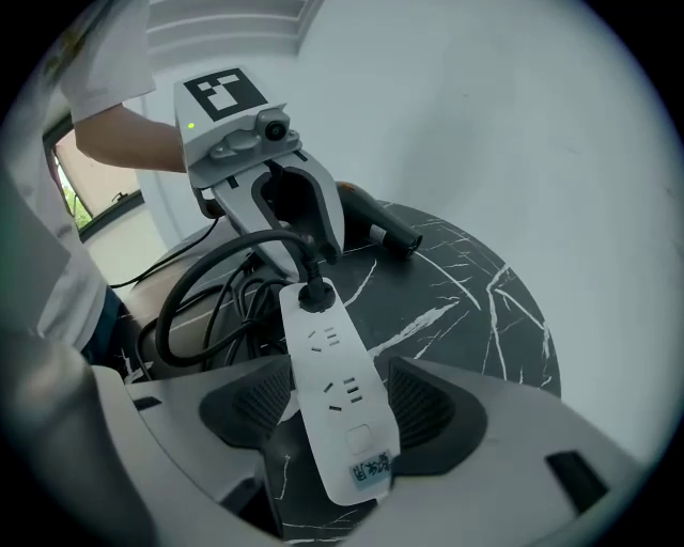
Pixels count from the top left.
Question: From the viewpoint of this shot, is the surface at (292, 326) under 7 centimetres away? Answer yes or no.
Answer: no

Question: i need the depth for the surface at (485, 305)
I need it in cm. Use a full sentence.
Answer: The z-distance from the camera to the surface at (485, 305) is 17.4 centimetres.

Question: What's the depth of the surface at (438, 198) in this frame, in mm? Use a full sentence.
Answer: The distance from the camera to the surface at (438, 198) is 408 millimetres.

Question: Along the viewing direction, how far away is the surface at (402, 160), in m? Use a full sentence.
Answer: The surface at (402, 160) has a depth from the camera of 0.444 metres.

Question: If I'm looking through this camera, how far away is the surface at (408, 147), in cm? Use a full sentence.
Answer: The surface at (408, 147) is at a depth of 40.8 centimetres.

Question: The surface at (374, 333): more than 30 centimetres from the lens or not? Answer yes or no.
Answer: no

